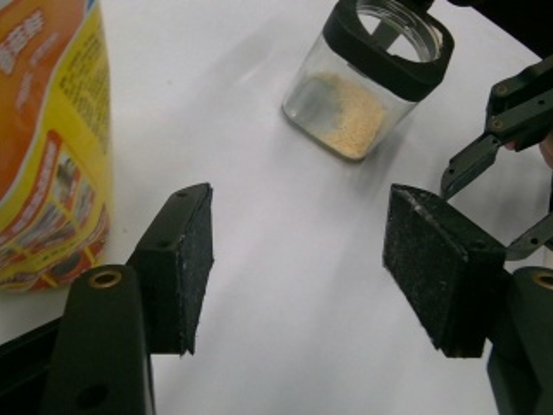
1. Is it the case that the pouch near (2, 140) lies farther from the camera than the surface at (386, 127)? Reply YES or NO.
NO
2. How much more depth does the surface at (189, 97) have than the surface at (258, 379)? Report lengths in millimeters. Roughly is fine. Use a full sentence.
The additional distance from the camera to the surface at (189, 97), beyond the surface at (258, 379), is 60 mm.
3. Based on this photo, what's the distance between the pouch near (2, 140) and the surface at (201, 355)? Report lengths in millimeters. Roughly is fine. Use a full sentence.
Measured point to point, the pouch near (2, 140) and the surface at (201, 355) are 134 mm apart.
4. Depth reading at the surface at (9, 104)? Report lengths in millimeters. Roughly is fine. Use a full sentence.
From where the picture was taken, the surface at (9, 104) is about 79 mm away.
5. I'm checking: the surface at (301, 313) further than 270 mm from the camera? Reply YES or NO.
NO
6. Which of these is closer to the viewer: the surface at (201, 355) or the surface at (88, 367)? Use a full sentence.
Between the surface at (88, 367) and the surface at (201, 355), the nearer to the camera turns out to be the surface at (88, 367).
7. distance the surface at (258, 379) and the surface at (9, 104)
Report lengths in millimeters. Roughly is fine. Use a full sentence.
The distance of the surface at (258, 379) from the surface at (9, 104) is about 158 mm.
